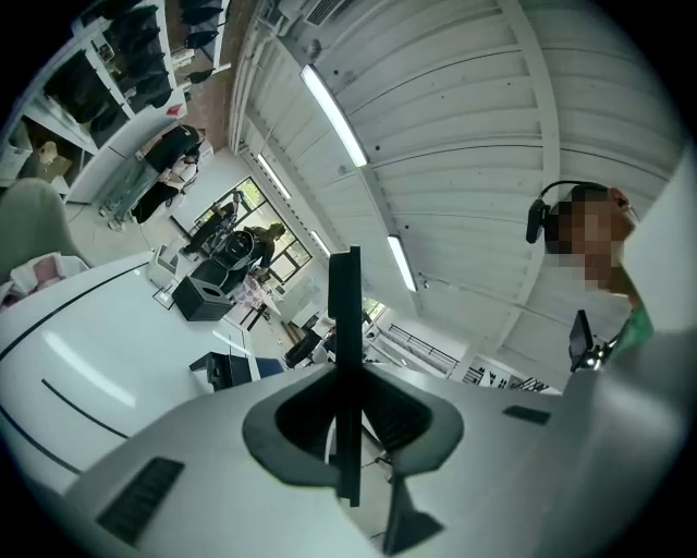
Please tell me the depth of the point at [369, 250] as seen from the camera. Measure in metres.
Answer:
around 3.668 m
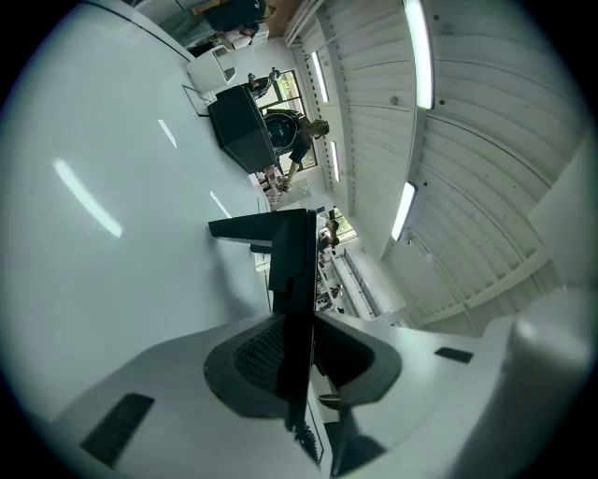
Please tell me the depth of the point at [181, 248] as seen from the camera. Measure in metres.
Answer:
around 0.091 m
